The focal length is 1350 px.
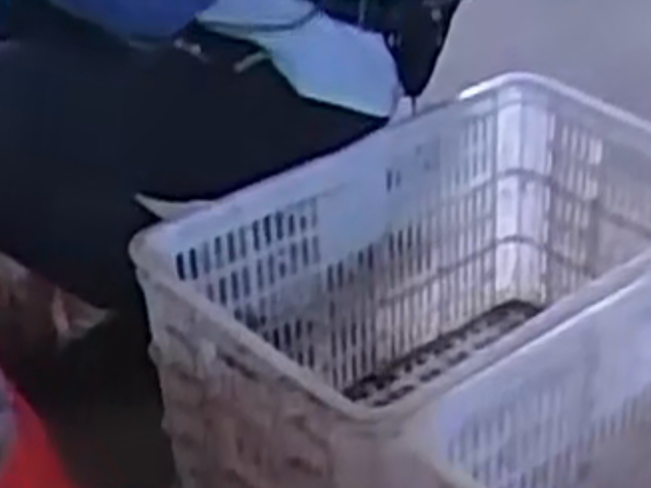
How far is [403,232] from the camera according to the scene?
1488 mm

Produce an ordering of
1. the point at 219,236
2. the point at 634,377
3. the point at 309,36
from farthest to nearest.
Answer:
the point at 309,36 > the point at 219,236 > the point at 634,377

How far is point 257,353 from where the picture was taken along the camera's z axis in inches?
42.58

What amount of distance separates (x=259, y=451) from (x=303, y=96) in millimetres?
465

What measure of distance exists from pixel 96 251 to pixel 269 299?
181mm

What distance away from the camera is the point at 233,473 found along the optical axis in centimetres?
122.3

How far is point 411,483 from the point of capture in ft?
3.40

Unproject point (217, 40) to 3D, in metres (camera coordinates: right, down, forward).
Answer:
(-0.106, -0.202, 1.375)

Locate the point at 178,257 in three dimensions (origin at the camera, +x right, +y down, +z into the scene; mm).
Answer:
(-135, 13, 1263)

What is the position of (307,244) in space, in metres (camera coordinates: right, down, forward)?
(-0.018, 0.000, 1.401)

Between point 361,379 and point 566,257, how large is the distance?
0.28m

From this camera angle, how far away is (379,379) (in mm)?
1494

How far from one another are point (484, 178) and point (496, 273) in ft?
0.44

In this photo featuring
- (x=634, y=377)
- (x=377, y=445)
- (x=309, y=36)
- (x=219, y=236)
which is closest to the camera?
(x=377, y=445)

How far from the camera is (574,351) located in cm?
107.5

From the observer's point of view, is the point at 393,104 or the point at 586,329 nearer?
the point at 586,329

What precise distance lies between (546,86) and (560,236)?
17.9 cm

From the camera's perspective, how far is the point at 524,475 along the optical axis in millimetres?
1115

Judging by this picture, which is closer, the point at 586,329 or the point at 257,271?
the point at 586,329

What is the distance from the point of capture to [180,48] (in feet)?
4.40

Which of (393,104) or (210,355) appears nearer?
(210,355)

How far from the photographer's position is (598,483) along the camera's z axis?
1.20 m

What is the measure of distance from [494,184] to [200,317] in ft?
1.68
